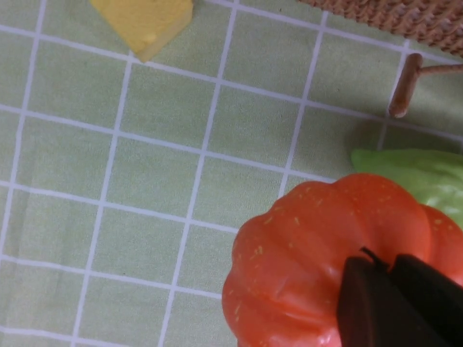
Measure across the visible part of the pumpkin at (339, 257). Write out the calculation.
Physical size ≈ 7.2 cm
Edges: (221, 299), (450, 219)
Size in the image = √((450 - 221)² + (299 - 219)²) = 243 px
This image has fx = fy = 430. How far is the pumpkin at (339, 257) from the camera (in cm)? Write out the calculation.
Depth = focal length × physical size / size in the image = 430 × 7.2 / 243 = 12.7 cm
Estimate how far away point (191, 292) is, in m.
0.247
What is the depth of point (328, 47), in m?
0.235
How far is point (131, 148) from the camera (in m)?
0.234
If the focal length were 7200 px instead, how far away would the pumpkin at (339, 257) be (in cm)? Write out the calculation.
Depth = focal length × physical size / size in the image = 7200 × 7.2 / 243 = 213.3 cm
